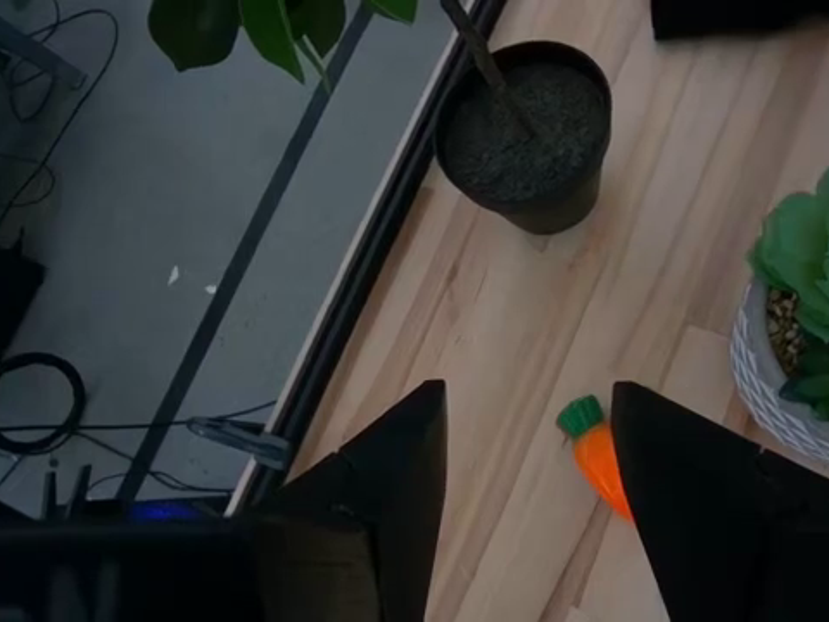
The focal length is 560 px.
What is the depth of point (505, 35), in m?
0.504
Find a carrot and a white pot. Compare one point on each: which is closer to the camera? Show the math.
Carrot: at (579, 422), depth ≈ 36.8 cm
White pot: at (821, 439), depth ≈ 24.3 cm
Compare the depths: 24.3 < 36.8
Answer: white pot
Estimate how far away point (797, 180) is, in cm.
38.6
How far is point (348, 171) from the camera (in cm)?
162.0
